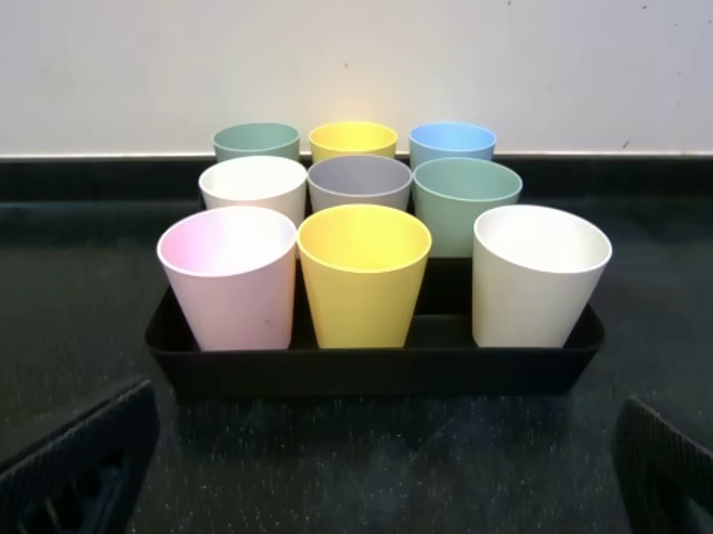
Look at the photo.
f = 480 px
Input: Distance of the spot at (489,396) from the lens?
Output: 0.29 metres, roughly.
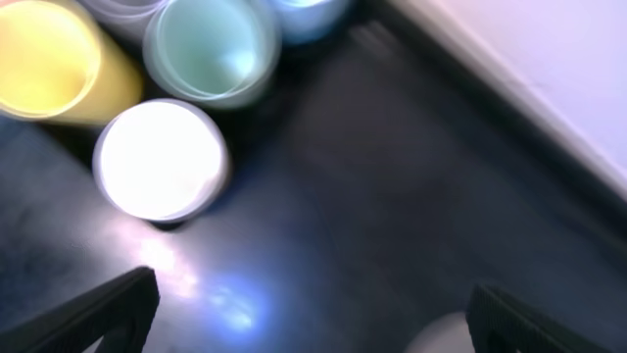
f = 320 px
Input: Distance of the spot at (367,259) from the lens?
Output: 0.30 metres, roughly.
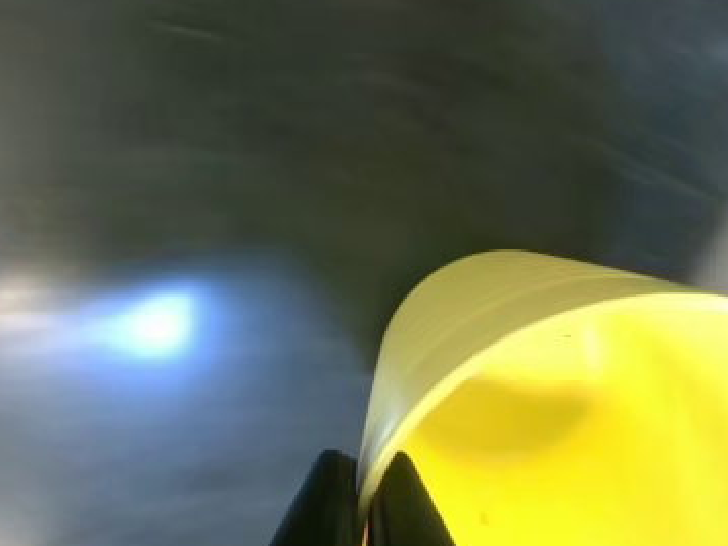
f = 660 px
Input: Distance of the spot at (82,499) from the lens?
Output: 0.16 metres, roughly.
